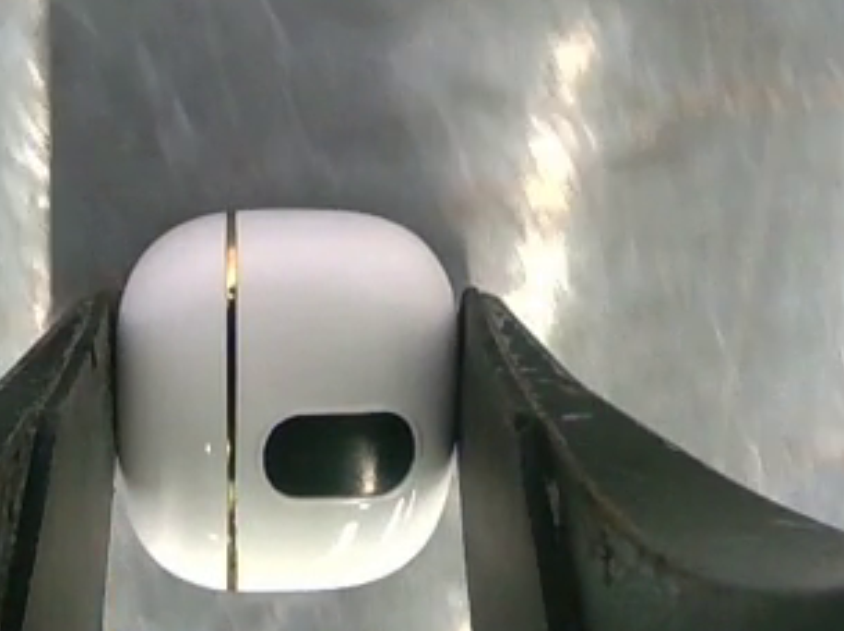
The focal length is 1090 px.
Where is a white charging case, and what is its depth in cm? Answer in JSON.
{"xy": [283, 344], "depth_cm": 13.3}
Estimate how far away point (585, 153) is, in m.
0.15
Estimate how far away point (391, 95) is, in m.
0.14
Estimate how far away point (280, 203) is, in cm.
14.9
